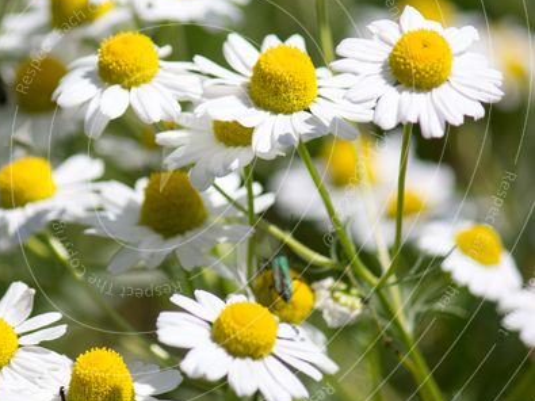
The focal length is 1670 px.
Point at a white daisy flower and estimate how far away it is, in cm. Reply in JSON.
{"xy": [278, 94], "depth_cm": 21.8}
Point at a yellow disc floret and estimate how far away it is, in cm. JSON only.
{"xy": [100, 385], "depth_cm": 21.2}
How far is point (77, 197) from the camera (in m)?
0.244
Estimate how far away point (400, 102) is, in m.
0.220
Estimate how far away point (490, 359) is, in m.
0.301
